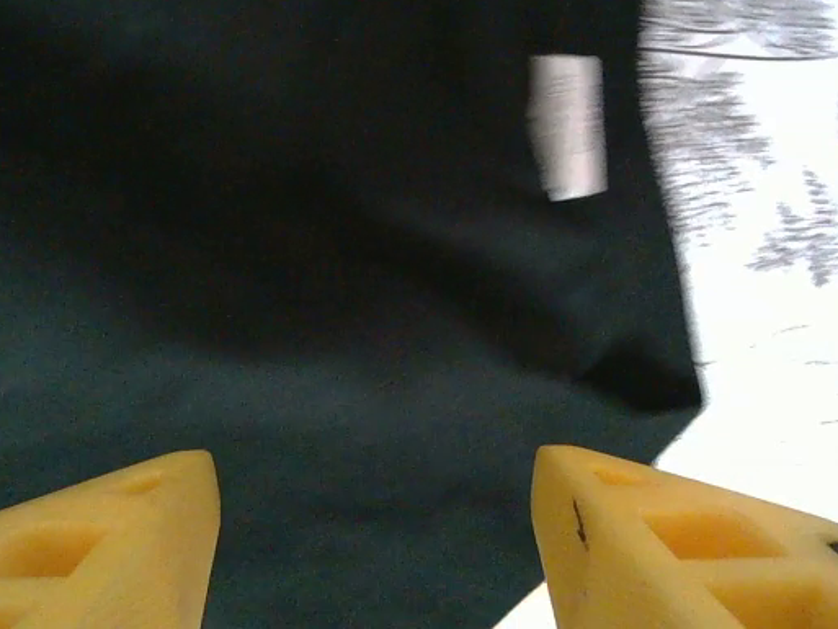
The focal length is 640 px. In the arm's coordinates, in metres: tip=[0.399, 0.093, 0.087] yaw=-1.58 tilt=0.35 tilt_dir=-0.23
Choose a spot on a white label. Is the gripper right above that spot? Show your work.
White label: pixel (566, 126)
Where the gripper would land: (352, 352)
Gap right in the picture ≈ 0.057 m
Gap up in the picture ≈ 0.057 m
Picture right, in the arm's axes = (cos(yaw), sin(yaw)) = (cos(-1.58), sin(-1.58)) = (-0.009, -1.000)
Picture up, in the arm's axes = (-sin(yaw), cos(yaw)) = (1.000, -0.009)
Move = gap right × picture right + gap up × picture up = 0.057 × (-0.009, -1.000) + 0.057 × (1.000, -0.009) = (0.056, -0.058) m
Target = tip + move = (0.399, 0.093) + (0.056, -0.058) = (0.455, 0.035) m
Length of the move = √(0.056² + (-0.058)²) = 0.081 m
Lined up (within 0.02 m)? 0.081 ≥ 0.02, so no
